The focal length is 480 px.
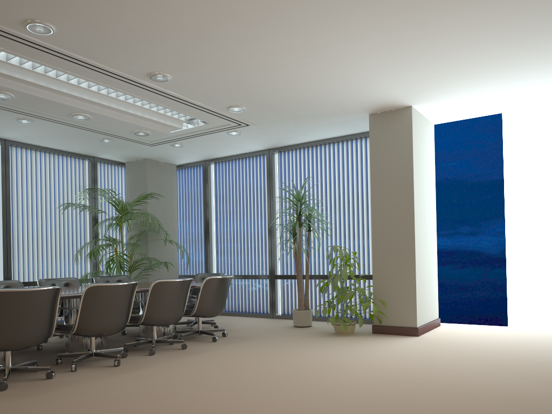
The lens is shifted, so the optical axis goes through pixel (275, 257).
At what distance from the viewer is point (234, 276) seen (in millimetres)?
9006

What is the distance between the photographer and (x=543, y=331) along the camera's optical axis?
6415mm

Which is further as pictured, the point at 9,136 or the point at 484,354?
the point at 9,136

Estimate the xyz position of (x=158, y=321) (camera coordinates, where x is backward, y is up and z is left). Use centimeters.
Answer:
(-541, -73, 134)

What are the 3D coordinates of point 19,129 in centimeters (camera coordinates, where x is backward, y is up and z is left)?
(-698, 188, 377)

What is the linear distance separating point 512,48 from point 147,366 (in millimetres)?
4750

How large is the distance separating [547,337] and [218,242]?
585 cm

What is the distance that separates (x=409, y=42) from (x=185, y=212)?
251 inches

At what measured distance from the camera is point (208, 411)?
130 inches

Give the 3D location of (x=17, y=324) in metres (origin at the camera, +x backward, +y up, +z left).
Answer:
(-4.04, -0.57, 2.20)

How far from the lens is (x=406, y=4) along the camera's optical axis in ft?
12.3

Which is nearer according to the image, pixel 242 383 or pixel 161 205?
pixel 242 383

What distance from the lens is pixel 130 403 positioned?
3.54 m

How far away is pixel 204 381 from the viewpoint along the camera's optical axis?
414 centimetres

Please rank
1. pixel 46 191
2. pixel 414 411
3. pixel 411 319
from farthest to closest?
pixel 46 191
pixel 411 319
pixel 414 411

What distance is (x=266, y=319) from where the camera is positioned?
331 inches

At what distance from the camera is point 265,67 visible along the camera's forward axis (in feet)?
16.2

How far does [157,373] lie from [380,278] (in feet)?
11.0

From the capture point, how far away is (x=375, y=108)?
249 inches

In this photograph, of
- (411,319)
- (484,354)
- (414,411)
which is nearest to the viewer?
(414,411)

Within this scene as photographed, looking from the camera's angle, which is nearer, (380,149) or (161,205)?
(380,149)

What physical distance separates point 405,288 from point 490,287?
2702 centimetres

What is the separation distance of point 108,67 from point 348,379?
386cm
